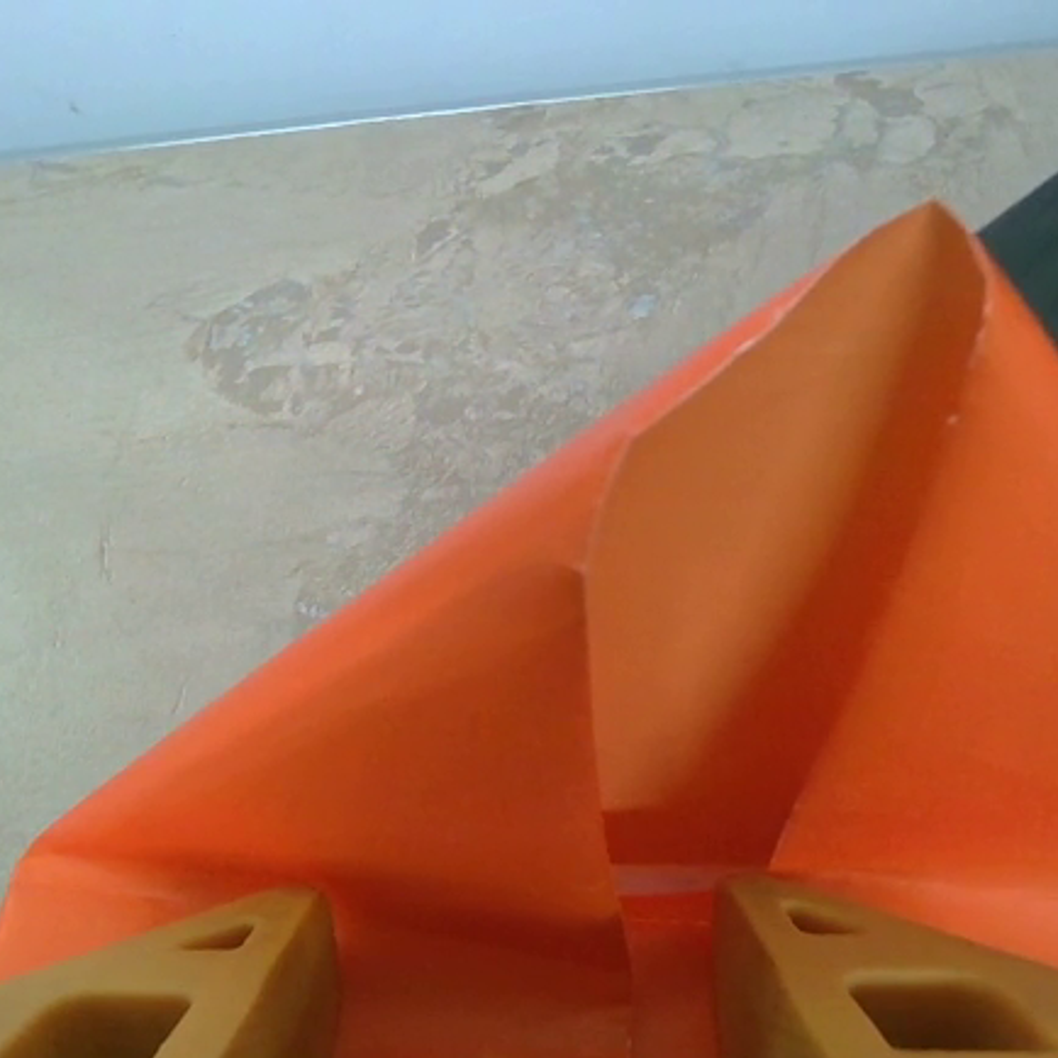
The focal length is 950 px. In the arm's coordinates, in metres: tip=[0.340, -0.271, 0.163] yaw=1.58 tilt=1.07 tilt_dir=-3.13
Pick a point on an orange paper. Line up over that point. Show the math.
Orange paper: at (844, 620)
Spot straight below the gripper: (515, 925)
Gap right in the picture ≈ 0.026 m
Gap up in the picture ≈ 0.016 m
Picture right, in the arm's axes = (cos(yaw), sin(yaw)) = (cos(1.58), sin(1.58)) = (-0.009, 1.000)
Picture up, in the arm's axes = (-sin(yaw), cos(yaw)) = (-1.000, -0.009)
Move = gap right · picture right + gap up · picture up = 0.026 · (-0.009, 1.000) + 0.016 · (-1.000, -0.009) = (-0.016, 0.026) m
New position = tip + move = (0.340, -0.271) + (-0.016, 0.026) = (0.324, -0.245) m
Length of the move = √((-0.016)² + 0.026²) = 0.031 m
Lined up before moving (within 0.02 m)? 0.031 ≥ 0.02, so no
